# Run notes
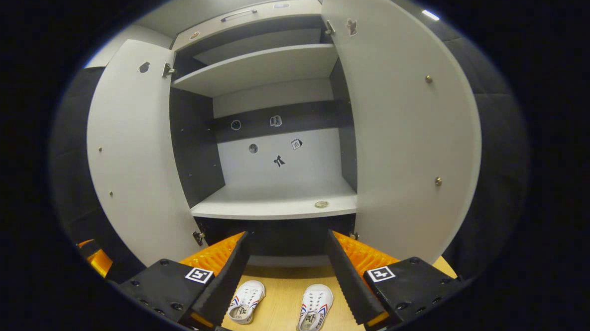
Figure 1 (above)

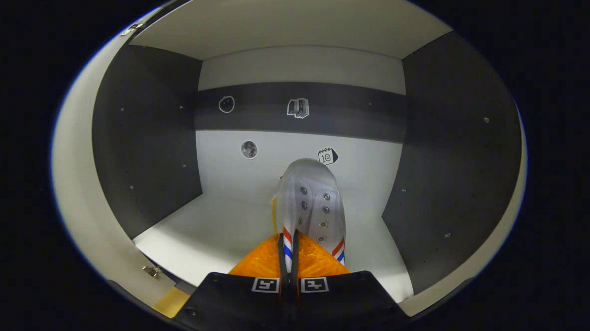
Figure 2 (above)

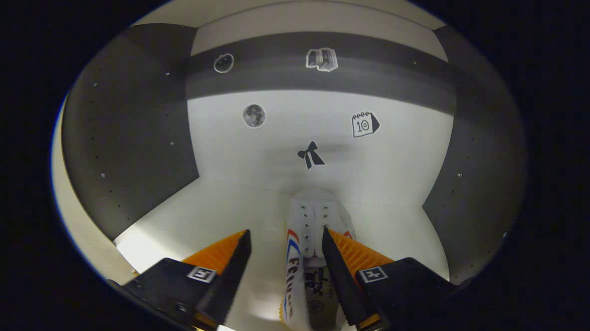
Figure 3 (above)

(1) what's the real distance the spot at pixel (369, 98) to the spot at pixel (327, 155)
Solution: around 11.8 centimeters
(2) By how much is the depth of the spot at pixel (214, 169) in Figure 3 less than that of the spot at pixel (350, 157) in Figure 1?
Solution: 14.0 centimeters
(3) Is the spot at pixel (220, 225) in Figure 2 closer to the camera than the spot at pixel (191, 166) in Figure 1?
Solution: yes
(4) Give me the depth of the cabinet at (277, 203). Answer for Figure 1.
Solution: around 41.1 centimeters
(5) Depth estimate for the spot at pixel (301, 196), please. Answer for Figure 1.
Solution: around 44.4 centimeters
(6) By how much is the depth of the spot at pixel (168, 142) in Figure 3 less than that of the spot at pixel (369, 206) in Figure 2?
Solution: 10.7 centimeters
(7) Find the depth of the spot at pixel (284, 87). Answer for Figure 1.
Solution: around 55.0 centimeters
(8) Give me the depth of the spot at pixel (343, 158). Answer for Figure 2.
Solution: around 31.7 centimeters
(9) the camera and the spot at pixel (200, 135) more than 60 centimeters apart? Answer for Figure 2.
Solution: no
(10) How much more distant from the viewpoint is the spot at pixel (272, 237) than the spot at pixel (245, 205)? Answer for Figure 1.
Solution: around 10.0 centimeters
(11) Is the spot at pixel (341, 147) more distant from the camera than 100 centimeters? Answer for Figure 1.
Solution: no
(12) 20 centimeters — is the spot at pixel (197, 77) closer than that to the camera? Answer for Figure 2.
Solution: no
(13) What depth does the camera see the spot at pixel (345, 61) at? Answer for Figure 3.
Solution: around 17.2 centimeters
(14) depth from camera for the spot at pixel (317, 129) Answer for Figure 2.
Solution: around 30.8 centimeters
